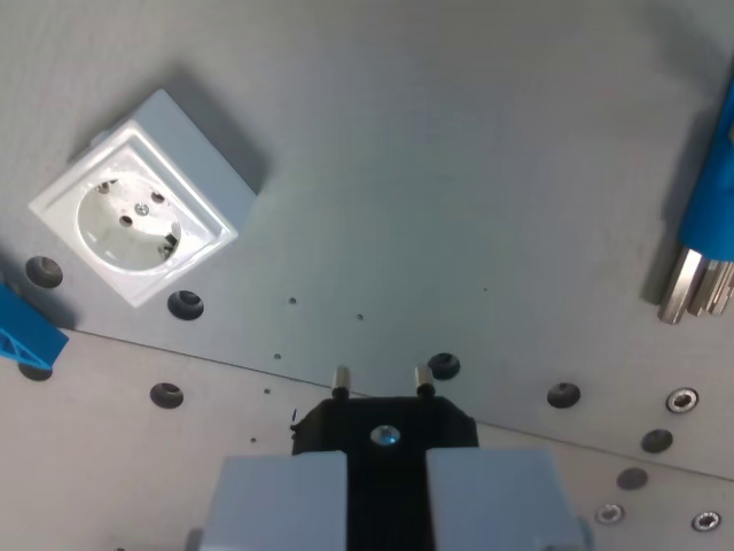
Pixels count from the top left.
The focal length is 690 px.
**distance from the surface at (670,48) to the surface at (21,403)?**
364 millimeters

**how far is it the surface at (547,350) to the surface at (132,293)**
208 millimeters

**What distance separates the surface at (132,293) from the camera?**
300 millimeters

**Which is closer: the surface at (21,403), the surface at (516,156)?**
The surface at (516,156)

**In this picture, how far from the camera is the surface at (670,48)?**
304 millimeters

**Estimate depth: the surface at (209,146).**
314 millimeters

